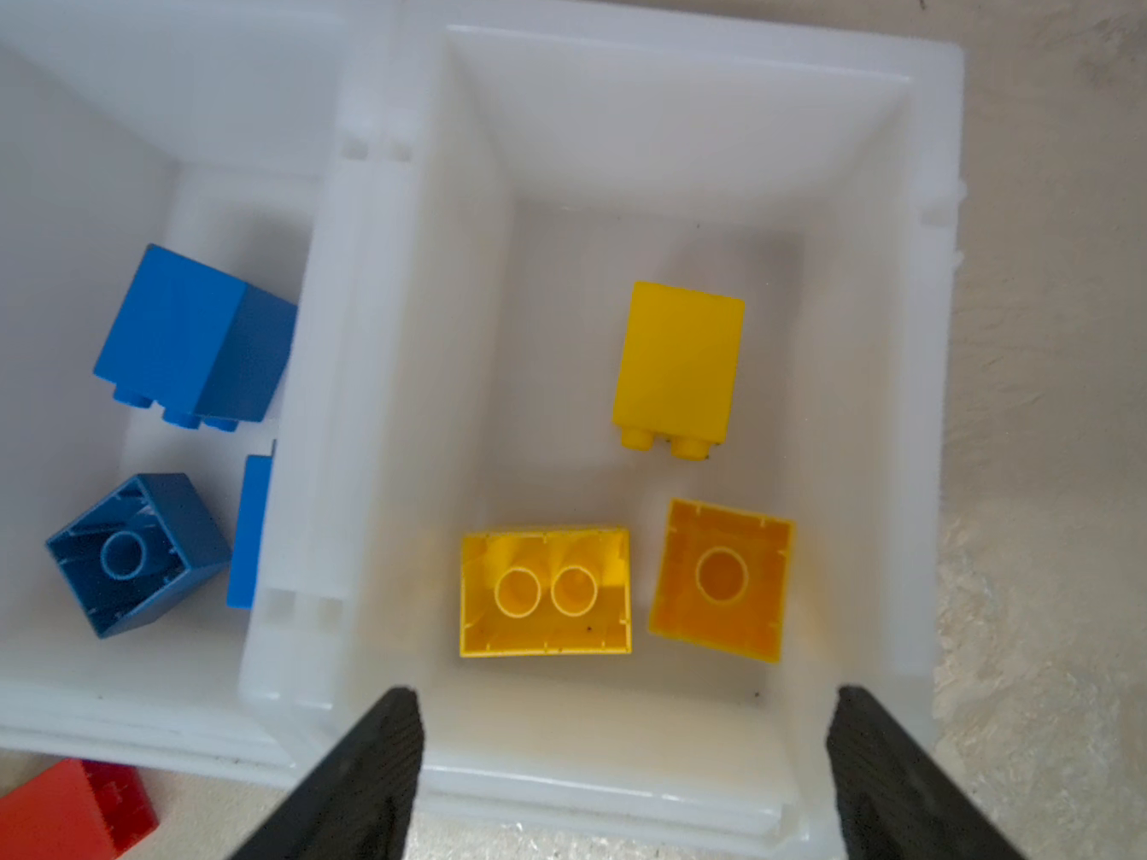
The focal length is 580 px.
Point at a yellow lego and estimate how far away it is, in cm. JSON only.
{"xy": [677, 371], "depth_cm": 16.0}
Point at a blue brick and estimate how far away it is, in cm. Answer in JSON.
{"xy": [143, 548], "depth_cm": 16.8}
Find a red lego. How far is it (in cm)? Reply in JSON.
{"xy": [63, 826], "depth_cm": 17.0}
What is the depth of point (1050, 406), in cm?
19.1
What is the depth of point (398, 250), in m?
0.118
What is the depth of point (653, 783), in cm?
13.9
